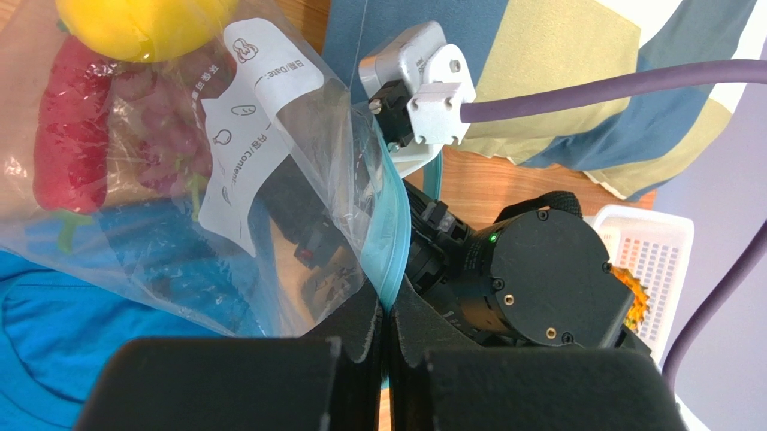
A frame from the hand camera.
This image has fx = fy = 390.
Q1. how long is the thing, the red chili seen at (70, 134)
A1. 92 millimeters.

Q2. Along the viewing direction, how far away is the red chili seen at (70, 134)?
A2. 214 millimeters.

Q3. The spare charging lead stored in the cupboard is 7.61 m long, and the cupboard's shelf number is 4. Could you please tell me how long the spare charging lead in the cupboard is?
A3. The spare charging lead is 7.61 m long.

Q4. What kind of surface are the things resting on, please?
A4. A brown wooden tabletop

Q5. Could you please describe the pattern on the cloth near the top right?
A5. Blue, beige and white patches

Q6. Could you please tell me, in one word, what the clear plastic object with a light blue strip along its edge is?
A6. Bag

